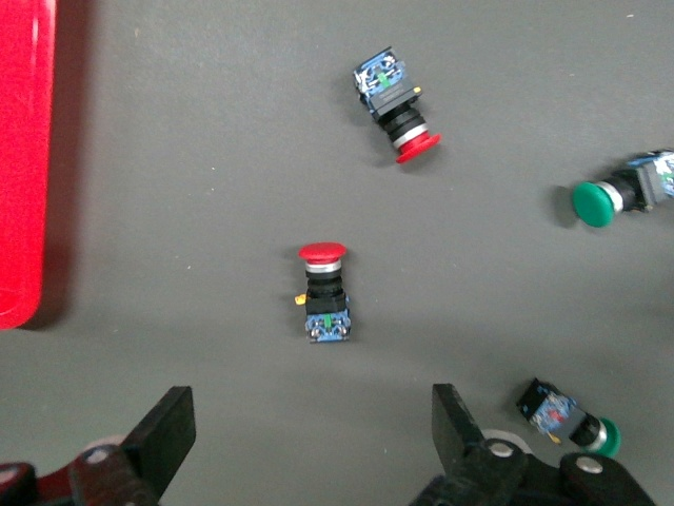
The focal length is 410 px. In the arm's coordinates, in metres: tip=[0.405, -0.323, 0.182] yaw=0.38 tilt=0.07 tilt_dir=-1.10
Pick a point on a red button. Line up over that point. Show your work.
Red button: pixel (323, 290)
Spot straight below the gripper: (325, 304)
Offset right in the image ≈ -0.002 m
Offset up in the image ≈ 0.011 m
Image right, in the arm's axes = (cos(yaw), sin(yaw)) = (cos(0.38), sin(0.38)) = (0.929, 0.371)
Image up, in the arm's axes = (-sin(yaw), cos(yaw)) = (-0.371, 0.929)
Move = offset right × image right + offset up × image up = -0.002 × (0.929, 0.371) + 0.011 × (-0.371, 0.929) = (-0.006, 0.009) m
New position = tip + move = (0.405, -0.323) + (-0.006, 0.009) = (0.399, -0.314) m
Distance to move = √((-0.006)² + 0.009²) = 0.011 m
Lined up already (within 0.02 m)? 0.011 < 0.02, so yes
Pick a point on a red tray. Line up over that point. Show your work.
Red tray: pixel (22, 158)
Spot straight below the gripper: (325, 304)
Offset right in the image ≈ -0.242 m
Offset up in the image ≈ 0.118 m
Image right, in the arm's axes = (cos(yaw), sin(yaw)) = (cos(0.38), sin(0.38)) = (0.929, 0.371)
Image up, in the arm's axes = (-sin(yaw), cos(yaw)) = (-0.371, 0.929)
Move = offset right × image right + offset up × image up = -0.242 × (0.929, 0.371) + 0.118 × (-0.371, 0.929) = (-0.269, 0.020) m
New position = tip + move = (0.405, -0.323) + (-0.269, 0.020) = (0.136, -0.303) m
Distance to move = √((-0.269)² + 0.020²) = 0.270 m
Lined up already (within 0.02 m)? 0.270 ≥ 0.02, so no
